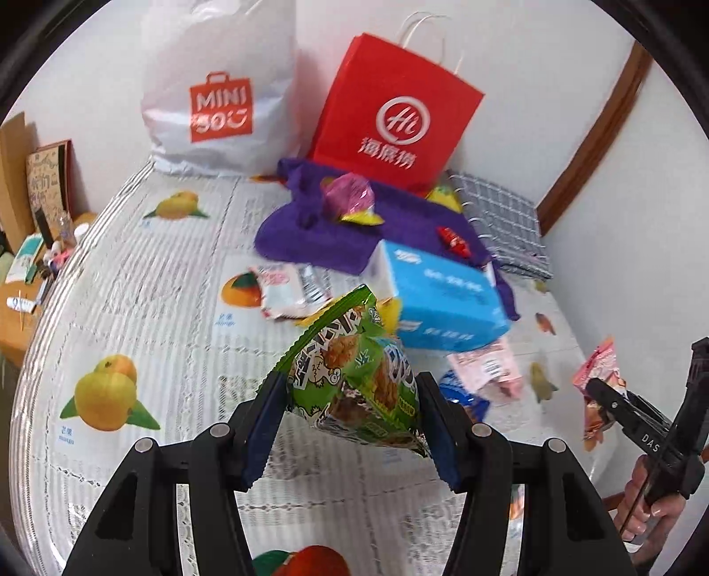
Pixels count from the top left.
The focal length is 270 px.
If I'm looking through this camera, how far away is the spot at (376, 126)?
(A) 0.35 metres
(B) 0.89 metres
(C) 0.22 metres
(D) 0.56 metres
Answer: (A) 0.35 metres
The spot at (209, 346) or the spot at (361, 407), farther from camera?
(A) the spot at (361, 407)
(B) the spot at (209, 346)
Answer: (B) the spot at (209, 346)
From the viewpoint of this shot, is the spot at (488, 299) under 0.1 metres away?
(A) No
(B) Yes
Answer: (A) No
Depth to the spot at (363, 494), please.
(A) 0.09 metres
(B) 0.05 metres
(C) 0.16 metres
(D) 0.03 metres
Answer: (C) 0.16 metres
